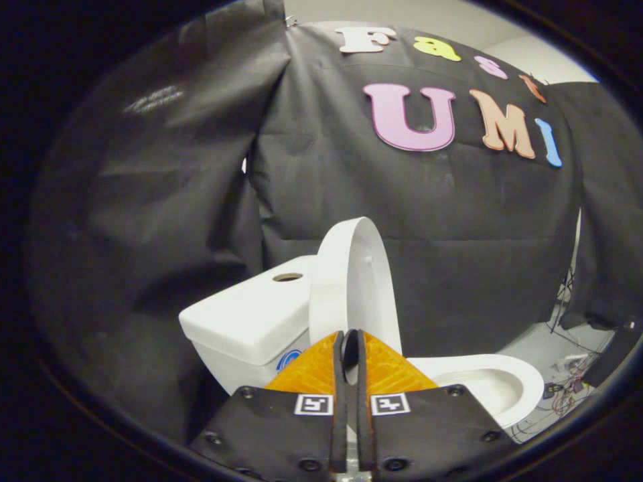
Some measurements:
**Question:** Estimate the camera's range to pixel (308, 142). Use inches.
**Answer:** 23.9 in

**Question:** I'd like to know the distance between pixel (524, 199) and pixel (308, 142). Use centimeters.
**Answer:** 79.8 cm

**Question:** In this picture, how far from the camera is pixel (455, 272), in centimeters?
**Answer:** 61.1 cm

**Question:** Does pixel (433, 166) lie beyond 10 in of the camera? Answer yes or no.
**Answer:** yes

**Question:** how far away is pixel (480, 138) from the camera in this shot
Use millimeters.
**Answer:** 512 mm

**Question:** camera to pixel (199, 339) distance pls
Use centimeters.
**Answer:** 16.3 cm

